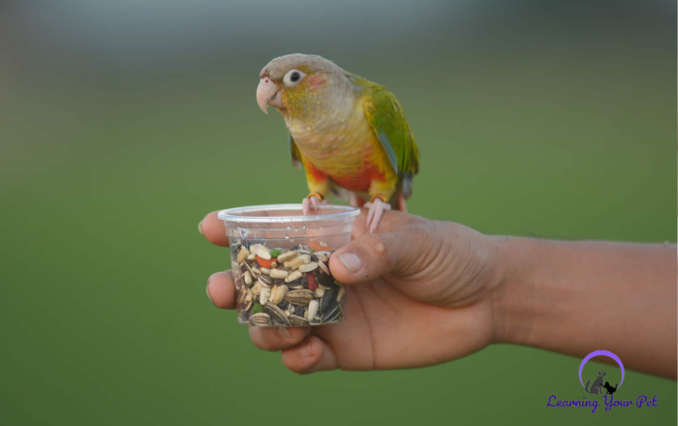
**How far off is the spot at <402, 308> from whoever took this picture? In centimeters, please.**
43.2

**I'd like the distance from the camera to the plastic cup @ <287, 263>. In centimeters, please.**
33.1

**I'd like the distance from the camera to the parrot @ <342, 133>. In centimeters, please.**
42.8

